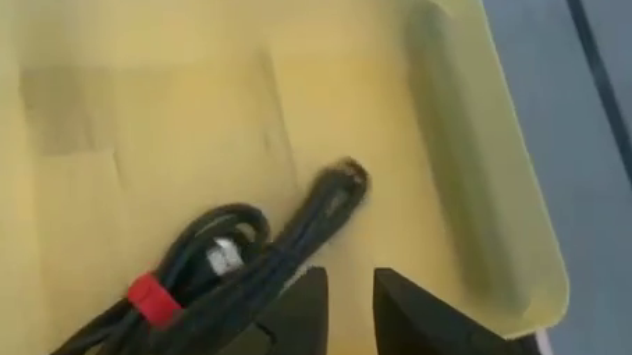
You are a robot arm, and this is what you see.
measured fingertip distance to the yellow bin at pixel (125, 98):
18.3 cm
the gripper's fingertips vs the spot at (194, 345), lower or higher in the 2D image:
higher
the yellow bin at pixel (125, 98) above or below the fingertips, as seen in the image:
above
